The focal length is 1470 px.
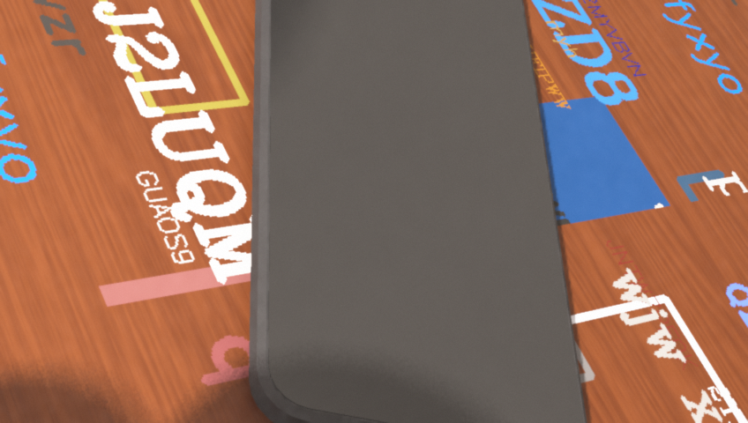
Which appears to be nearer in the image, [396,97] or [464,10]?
[396,97]

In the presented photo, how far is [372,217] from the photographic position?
0.338m

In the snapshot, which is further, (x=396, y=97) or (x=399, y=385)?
(x=396, y=97)

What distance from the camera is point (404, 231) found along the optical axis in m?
0.339

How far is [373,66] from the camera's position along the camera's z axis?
37.0 centimetres

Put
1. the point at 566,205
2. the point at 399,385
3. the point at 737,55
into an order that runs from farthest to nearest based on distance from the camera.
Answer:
the point at 737,55, the point at 566,205, the point at 399,385

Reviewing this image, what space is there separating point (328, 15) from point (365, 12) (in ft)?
0.038

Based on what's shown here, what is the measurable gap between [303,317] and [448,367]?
0.034 metres

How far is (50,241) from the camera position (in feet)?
1.014

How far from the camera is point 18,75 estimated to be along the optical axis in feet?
1.095

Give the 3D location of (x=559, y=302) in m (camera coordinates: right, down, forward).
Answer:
(0.043, 0.021, 0.345)

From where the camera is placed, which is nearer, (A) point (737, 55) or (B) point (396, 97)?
(B) point (396, 97)

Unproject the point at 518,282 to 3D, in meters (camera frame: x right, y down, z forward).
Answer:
(0.034, 0.017, 0.343)

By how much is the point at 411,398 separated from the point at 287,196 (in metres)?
0.055

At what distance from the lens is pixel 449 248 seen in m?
0.341

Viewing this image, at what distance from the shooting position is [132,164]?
331mm

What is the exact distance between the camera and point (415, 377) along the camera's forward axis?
314 millimetres

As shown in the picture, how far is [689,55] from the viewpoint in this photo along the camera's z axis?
1.448 feet

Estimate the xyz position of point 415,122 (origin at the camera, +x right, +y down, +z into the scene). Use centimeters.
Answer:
(1.0, -2.2, 36.3)

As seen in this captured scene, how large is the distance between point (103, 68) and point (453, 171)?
0.286 ft

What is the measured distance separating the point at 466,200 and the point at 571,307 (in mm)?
37

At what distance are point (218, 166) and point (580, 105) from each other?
0.116m

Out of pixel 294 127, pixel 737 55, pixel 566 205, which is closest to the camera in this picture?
pixel 294 127
